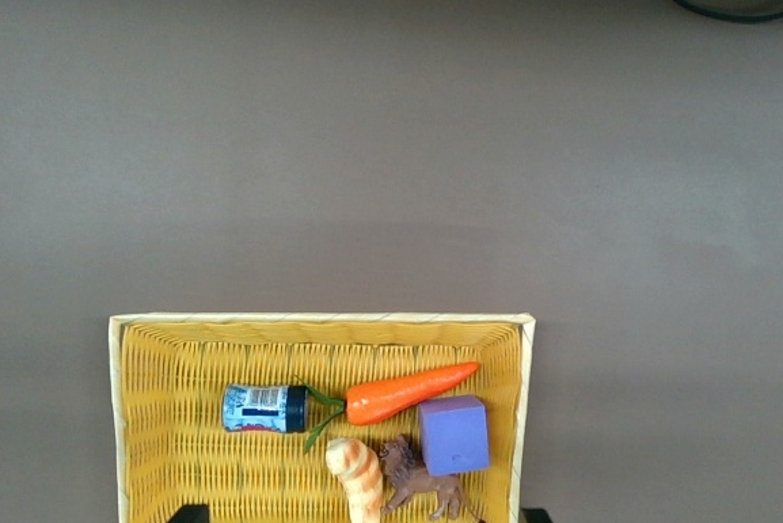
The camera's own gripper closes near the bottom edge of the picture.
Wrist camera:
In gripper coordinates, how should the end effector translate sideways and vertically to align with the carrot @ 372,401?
Left 1.8cm, down 5.3cm.
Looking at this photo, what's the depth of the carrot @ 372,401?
Approx. 51.7cm.
